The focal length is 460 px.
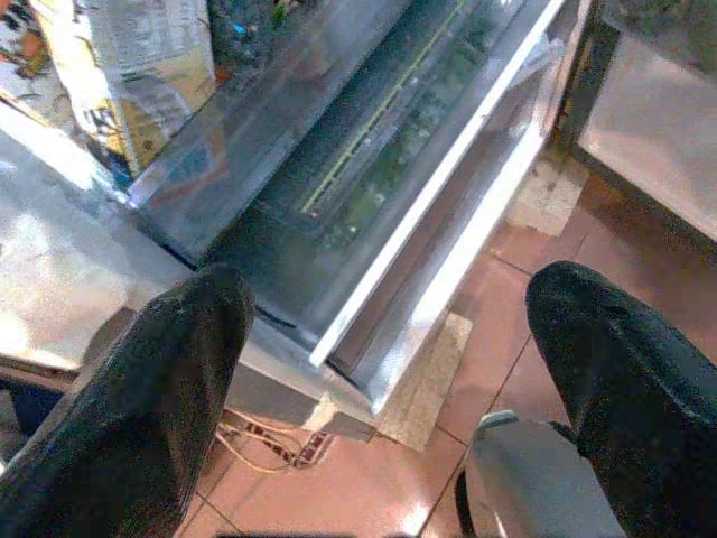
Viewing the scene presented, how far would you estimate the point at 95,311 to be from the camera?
0.391 ft

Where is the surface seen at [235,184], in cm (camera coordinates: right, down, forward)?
(-9.7, -6.4, 35.5)

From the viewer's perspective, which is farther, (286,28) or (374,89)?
(374,89)

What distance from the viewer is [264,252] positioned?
14.80 inches

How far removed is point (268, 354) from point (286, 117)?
0.706ft

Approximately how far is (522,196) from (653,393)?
73.5 centimetres

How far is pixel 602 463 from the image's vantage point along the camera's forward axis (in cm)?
7.5

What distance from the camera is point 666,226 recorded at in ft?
2.325

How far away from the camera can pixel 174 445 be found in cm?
6.7

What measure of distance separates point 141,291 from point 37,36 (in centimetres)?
23.3

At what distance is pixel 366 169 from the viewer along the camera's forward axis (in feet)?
1.319

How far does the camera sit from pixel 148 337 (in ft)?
0.225

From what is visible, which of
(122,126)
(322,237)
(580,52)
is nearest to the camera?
(122,126)

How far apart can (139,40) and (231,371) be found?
21.6 cm

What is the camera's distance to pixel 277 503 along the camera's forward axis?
0.656m

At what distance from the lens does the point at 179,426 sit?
6.8 cm

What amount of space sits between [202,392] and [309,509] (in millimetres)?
654

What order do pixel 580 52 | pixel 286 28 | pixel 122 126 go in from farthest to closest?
pixel 580 52
pixel 286 28
pixel 122 126

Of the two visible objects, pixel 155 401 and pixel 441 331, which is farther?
pixel 441 331

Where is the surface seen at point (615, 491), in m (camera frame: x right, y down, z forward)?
(0.040, 0.035, 0.072)

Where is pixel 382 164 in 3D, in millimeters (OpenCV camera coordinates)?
(18, -91, 404)

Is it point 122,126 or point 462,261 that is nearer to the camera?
point 122,126

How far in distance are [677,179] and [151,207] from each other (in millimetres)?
639
